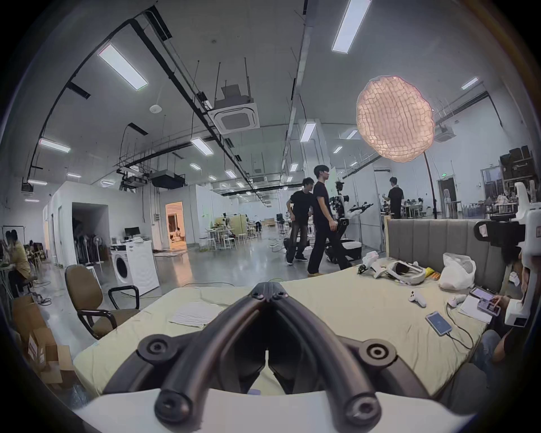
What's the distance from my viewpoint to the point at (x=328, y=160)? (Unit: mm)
about 6290 millimetres
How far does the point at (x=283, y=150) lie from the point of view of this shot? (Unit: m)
about 7.684 metres
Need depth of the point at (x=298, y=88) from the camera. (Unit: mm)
about 3187 millimetres
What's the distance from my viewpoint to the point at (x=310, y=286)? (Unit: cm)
about 102.7 centimetres
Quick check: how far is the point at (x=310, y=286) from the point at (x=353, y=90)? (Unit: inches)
about 250.1 inches
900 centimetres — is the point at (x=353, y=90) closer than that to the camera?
yes
